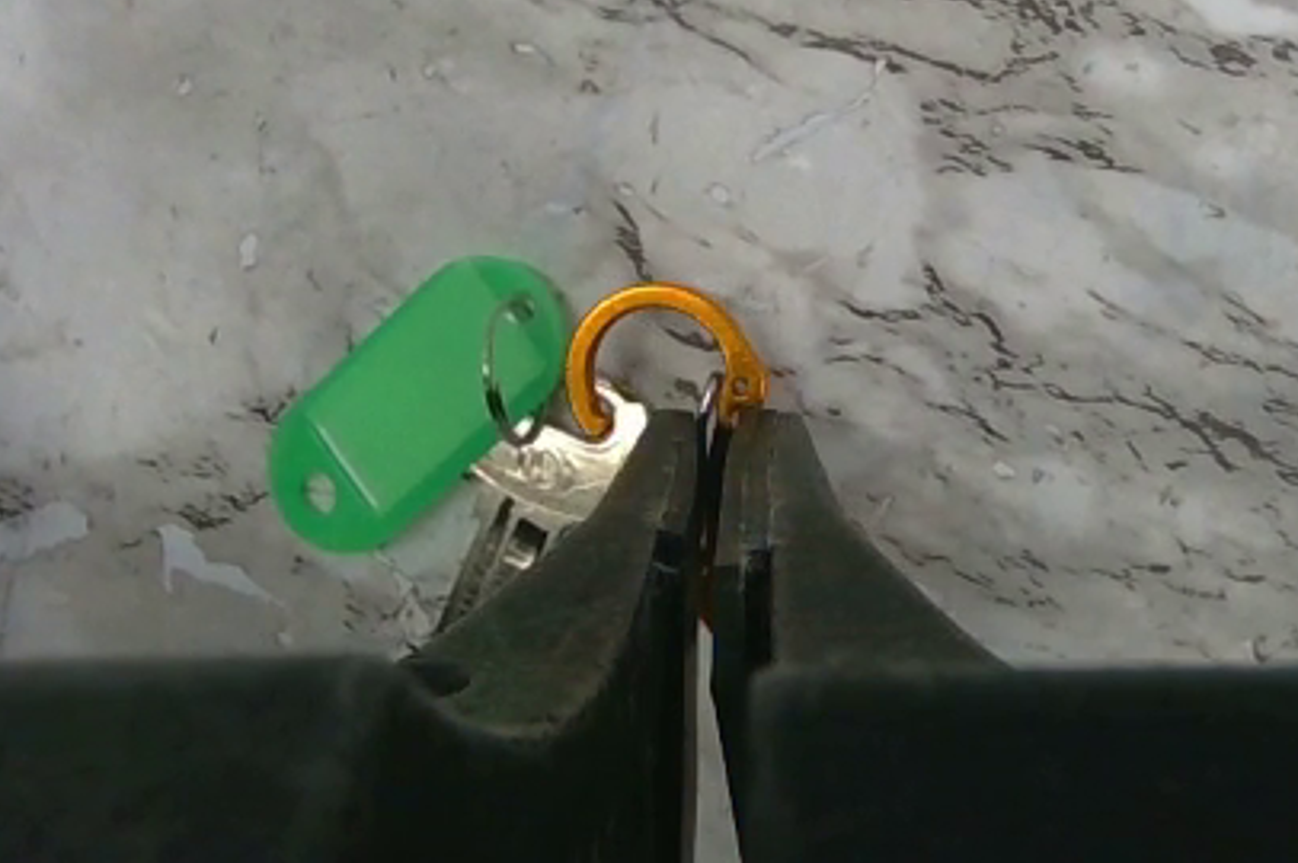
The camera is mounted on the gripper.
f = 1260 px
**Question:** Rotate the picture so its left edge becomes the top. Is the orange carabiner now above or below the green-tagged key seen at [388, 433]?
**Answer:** below

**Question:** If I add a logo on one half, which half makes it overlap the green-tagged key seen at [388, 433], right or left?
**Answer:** left

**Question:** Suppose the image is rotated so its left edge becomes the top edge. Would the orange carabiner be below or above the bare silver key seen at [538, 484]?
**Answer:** below

